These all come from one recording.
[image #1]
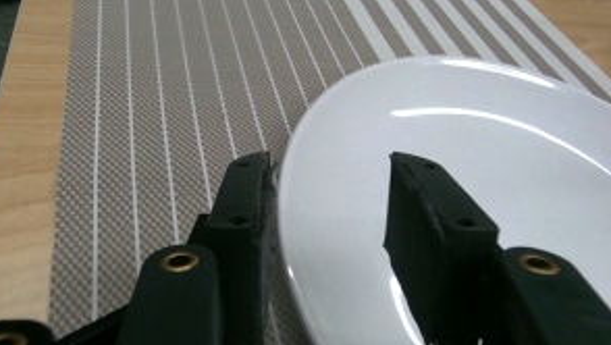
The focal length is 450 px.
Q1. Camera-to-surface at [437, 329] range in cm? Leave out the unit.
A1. 7.6

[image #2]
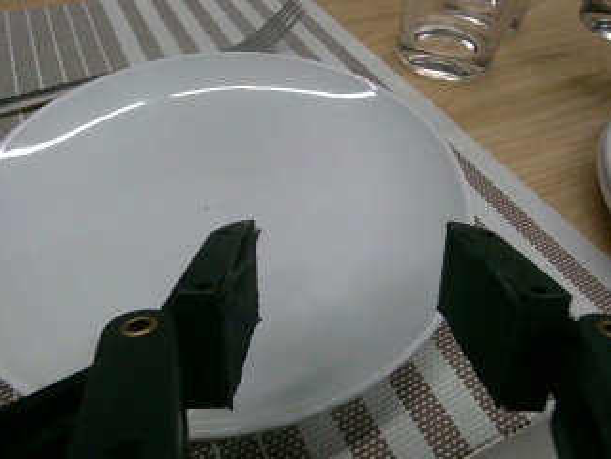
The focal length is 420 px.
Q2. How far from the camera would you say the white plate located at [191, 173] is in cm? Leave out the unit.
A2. 19.2

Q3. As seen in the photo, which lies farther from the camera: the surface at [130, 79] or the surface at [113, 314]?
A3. surface at [130, 79]

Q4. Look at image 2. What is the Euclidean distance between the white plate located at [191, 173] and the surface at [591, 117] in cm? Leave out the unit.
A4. 23.2

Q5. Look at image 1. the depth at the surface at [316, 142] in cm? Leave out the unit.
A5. 17.2

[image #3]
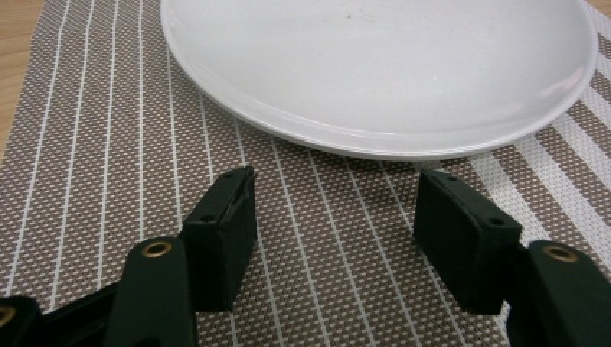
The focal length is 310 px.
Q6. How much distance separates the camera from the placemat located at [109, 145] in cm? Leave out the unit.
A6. 12.4

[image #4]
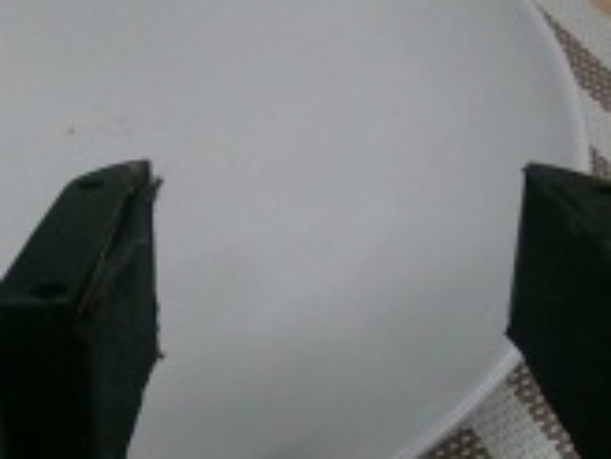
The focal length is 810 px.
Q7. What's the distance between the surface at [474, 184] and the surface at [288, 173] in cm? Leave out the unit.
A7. 4.0

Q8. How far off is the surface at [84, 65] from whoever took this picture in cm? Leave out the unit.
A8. 18.9

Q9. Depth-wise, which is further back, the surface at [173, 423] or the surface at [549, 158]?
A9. surface at [549, 158]

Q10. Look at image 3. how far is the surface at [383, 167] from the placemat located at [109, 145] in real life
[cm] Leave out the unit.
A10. 10.9

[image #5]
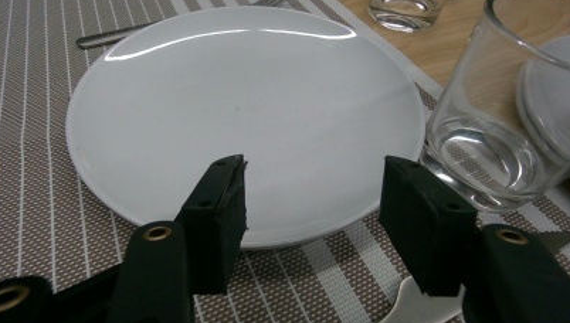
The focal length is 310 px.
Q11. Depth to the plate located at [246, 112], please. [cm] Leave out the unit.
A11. 19.0

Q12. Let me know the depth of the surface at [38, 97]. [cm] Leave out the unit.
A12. 19.6

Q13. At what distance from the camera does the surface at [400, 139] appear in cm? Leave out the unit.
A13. 17.1

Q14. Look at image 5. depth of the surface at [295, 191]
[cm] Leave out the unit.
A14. 15.5

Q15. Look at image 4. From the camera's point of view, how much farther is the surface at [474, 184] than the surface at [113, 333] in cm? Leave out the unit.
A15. 10.1

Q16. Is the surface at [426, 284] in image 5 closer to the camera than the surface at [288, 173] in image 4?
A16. yes

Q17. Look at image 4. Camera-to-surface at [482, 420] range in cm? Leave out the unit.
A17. 15.2

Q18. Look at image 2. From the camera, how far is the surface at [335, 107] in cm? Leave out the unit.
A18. 21.9

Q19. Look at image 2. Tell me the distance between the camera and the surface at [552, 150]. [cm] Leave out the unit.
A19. 22.3

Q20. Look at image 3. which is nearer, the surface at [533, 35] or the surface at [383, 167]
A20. surface at [383, 167]

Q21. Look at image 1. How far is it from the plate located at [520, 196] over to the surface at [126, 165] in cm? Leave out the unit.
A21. 16.0

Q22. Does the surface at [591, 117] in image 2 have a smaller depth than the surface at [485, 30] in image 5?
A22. no

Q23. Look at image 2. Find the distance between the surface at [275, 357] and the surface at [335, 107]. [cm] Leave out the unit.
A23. 13.7

